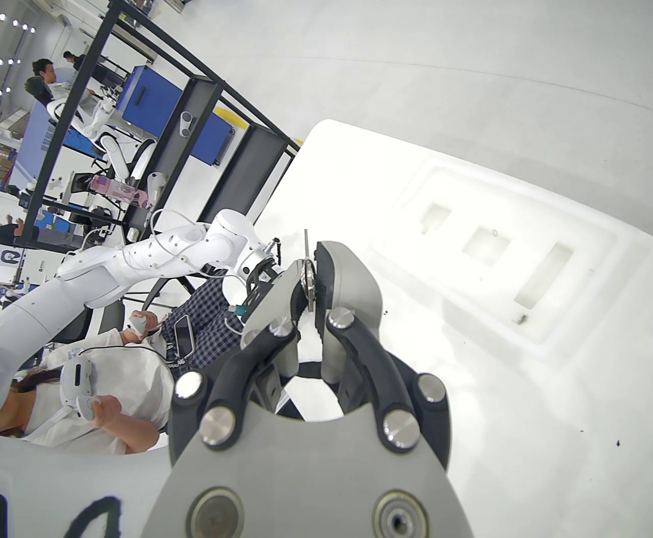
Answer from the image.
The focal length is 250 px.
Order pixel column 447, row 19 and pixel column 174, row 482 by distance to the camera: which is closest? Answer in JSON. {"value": "pixel column 174, row 482"}
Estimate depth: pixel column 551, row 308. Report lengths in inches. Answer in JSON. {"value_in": 12.2}
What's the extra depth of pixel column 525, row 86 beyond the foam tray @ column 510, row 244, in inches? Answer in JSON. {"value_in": 22.9}
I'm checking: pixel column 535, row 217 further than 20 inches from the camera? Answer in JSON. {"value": false}
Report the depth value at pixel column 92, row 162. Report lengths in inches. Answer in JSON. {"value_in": 108.3}
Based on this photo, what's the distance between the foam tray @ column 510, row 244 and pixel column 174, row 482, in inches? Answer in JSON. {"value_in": 17.3}
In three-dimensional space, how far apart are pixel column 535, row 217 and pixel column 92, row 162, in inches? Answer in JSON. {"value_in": 159.9}
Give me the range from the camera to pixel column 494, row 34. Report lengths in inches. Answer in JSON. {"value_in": 41.5}
